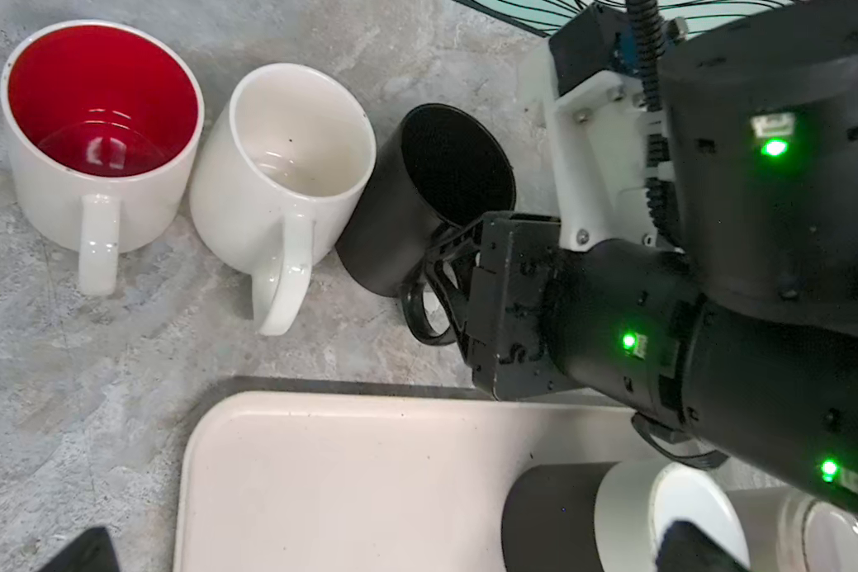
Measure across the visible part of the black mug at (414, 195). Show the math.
Actual size ~ 11.8 cm
Edges: (339, 255), (491, 135)
Size in the image = sqrt((491 - 339)**2 + (255 - 135)**2) = 194 px
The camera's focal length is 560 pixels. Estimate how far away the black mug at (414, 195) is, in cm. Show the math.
Depth = focal length * actual size / size in the image = 560 * 11.8 / 194 = 34.1 cm
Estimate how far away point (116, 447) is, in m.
0.269
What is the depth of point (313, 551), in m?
0.286
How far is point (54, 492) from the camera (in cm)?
25.0
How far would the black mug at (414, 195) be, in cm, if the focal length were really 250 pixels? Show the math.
Depth = focal length * actual size / size in the image = 250 * 11.8 / 194 = 15.2 cm
